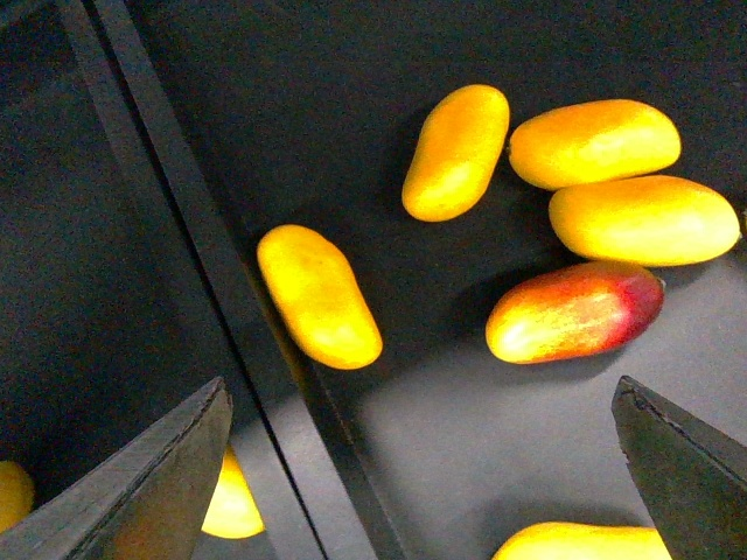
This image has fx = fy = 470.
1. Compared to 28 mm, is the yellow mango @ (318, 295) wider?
Yes.
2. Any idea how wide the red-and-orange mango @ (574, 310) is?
About 59 mm.
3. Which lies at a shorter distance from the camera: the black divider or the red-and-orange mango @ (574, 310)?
The red-and-orange mango.
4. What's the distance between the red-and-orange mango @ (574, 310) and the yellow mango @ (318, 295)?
About 170 mm.
